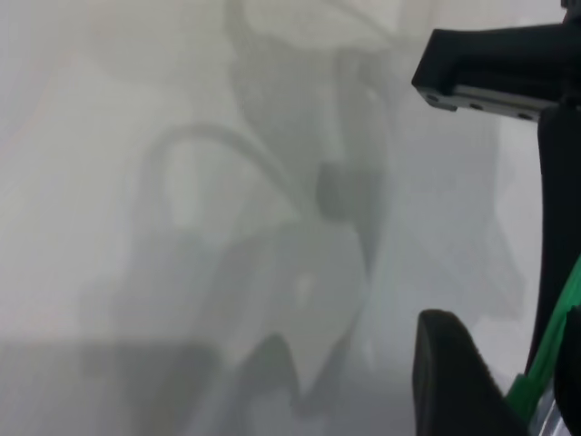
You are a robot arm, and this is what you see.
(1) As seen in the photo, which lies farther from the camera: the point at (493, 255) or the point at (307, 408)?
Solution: point at (493, 255)
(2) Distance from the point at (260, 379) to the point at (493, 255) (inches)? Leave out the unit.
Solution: 3.9
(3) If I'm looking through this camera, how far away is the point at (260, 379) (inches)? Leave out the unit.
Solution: 5.8
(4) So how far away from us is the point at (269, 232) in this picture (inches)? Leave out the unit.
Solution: 6.3
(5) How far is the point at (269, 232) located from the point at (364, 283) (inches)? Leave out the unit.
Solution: 1.3
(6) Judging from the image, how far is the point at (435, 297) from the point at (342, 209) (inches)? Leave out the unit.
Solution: 1.7
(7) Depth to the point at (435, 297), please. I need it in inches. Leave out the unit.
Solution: 7.1
